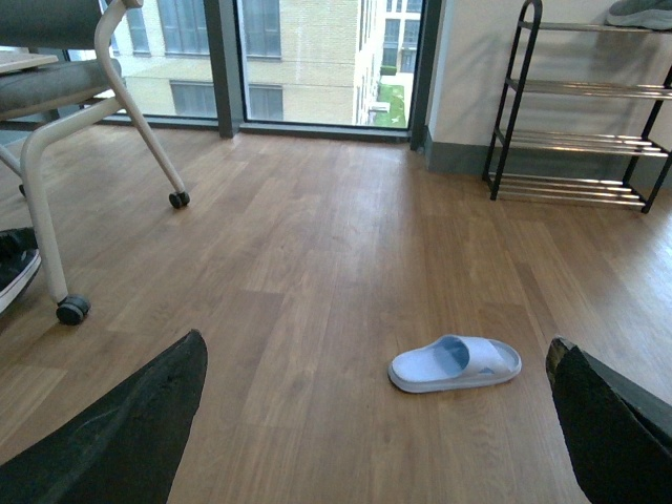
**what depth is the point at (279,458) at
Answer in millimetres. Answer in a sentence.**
The point at (279,458) is at a depth of 611 millimetres.

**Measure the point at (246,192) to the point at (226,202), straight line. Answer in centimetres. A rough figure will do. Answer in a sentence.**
The distance from the point at (246,192) to the point at (226,202) is 9 centimetres.

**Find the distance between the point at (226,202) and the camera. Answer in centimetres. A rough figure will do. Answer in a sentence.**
The point at (226,202) appears at a camera distance of 137 centimetres.

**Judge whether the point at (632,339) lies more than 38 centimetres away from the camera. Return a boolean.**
True

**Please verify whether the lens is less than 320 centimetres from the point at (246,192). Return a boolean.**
True

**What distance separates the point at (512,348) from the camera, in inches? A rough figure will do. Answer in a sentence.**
The estimated depth of the point at (512,348) from the camera is 31 inches.

